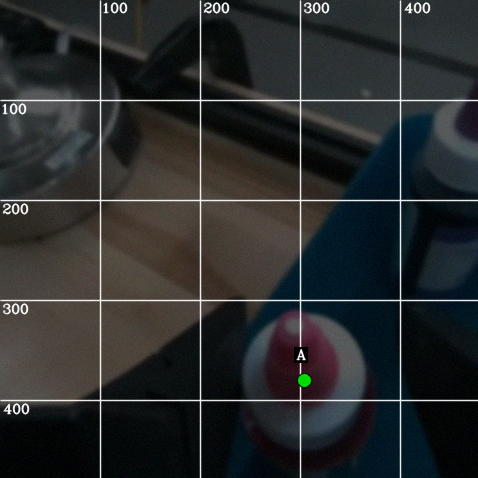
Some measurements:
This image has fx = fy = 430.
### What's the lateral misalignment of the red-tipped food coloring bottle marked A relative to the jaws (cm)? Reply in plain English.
Centering the tool tip on the red-tipped food coloring bottle marked A calls for a sideways translation of 0.7 cm to the left.

